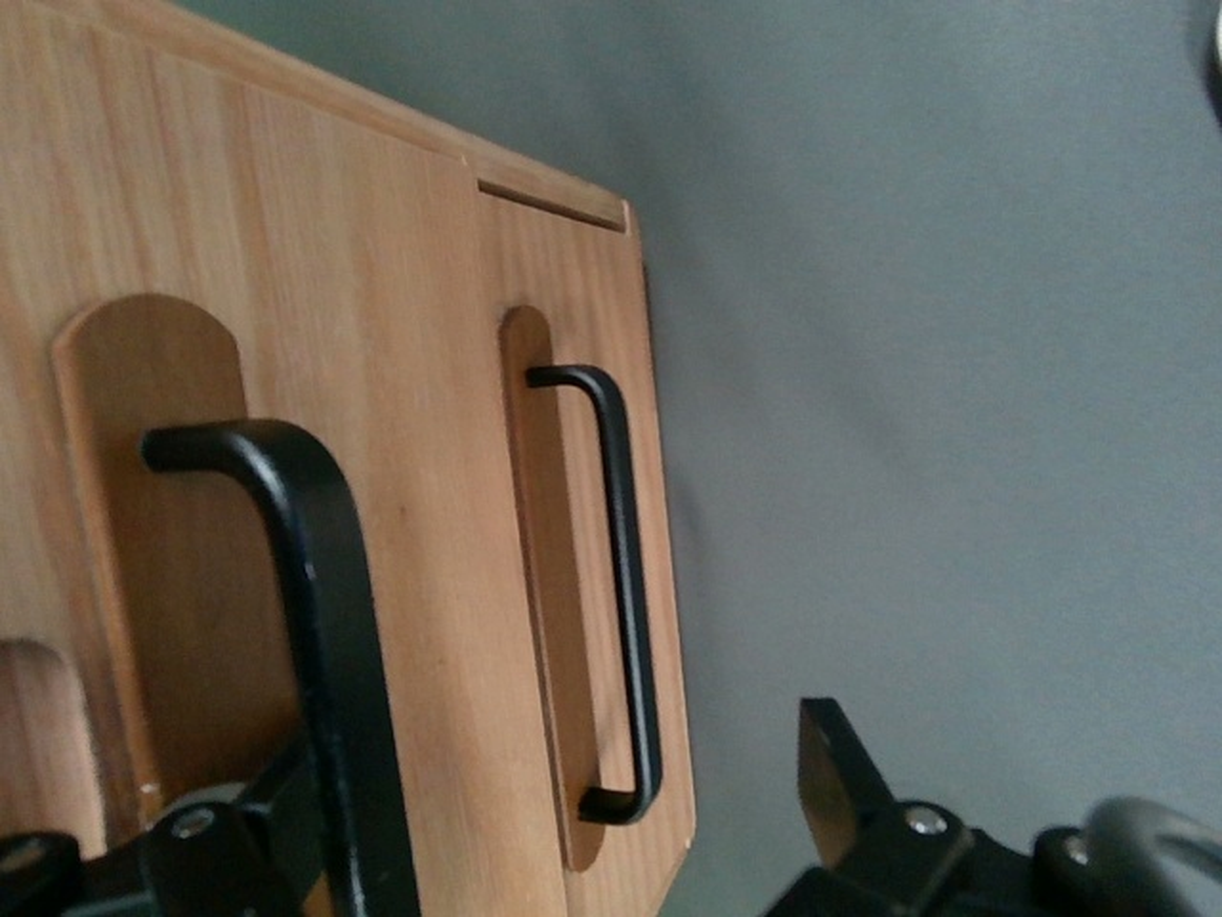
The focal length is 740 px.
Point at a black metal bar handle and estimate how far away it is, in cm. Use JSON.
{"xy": [287, 469], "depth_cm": 11.0}
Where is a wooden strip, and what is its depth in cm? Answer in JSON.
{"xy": [188, 602], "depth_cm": 12.7}
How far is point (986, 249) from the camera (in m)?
0.301
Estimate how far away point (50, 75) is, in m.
0.118
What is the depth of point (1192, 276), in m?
0.276
